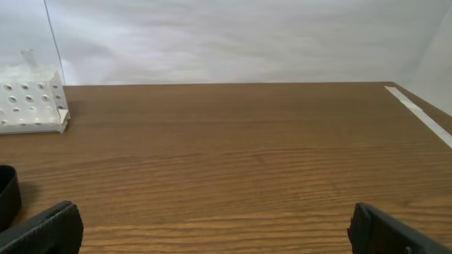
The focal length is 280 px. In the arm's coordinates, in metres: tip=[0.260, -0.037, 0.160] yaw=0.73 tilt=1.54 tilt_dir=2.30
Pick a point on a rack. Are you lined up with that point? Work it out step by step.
Rack: pixel (2, 106)
Where the gripper would land if lowered vertically: below the picture
Gap right in the picture ≈ -0.312 m
Gap up in the picture ≈ 0.292 m
Picture right, in the arm's axes = (cos(yaw), sin(yaw)) = (cos(0.73), sin(0.73)) = (0.745, 0.667)
Picture up, in the arm's axes = (-sin(yaw), cos(yaw)) = (-0.667, 0.745)
Move = gap right · picture right + gap up · picture up = -0.312 · (0.745, 0.667) + 0.292 · (-0.667, 0.745) = (-0.427, 0.009) m
Target = tip + move = (0.260, -0.037) + (-0.427, 0.009) = (-0.167, -0.028) m
Distance to move = √((-0.427)² + 0.009²) = 0.427 m
Lined up (within 0.02 m)? 0.427 ≥ 0.02, so no
